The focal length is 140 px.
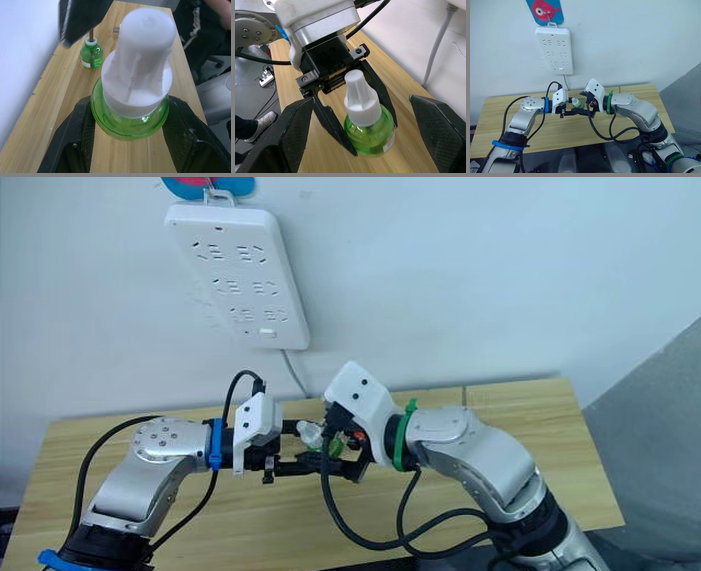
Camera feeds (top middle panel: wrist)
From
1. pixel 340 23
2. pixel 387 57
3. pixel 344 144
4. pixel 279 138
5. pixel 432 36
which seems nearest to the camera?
pixel 279 138

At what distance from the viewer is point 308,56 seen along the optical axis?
0.13 meters

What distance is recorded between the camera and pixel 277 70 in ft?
1.54

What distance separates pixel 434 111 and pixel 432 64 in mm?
218

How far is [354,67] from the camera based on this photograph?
6.15 inches

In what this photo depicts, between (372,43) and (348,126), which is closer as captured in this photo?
(348,126)

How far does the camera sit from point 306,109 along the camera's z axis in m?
0.09

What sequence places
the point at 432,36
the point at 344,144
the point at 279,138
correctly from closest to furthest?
the point at 279,138 → the point at 344,144 → the point at 432,36

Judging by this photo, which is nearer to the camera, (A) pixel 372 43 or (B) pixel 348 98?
(B) pixel 348 98

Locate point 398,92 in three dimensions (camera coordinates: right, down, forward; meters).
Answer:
(0.111, 0.018, 0.330)

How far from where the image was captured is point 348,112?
0.12 meters

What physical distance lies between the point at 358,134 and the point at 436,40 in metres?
0.18

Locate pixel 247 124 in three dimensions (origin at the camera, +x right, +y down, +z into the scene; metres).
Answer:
(-0.693, 0.263, 0.927)

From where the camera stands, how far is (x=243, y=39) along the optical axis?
17.3 centimetres

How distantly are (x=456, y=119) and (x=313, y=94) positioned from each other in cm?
11.1

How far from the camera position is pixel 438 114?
71 millimetres

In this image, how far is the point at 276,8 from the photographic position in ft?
0.28

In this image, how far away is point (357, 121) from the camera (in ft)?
0.39

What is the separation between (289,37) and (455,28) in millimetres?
206

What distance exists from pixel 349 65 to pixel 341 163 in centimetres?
21.7

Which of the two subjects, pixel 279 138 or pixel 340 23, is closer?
pixel 279 138

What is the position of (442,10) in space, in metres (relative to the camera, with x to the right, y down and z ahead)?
(0.123, -0.100, 0.187)

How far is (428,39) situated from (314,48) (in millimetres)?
199
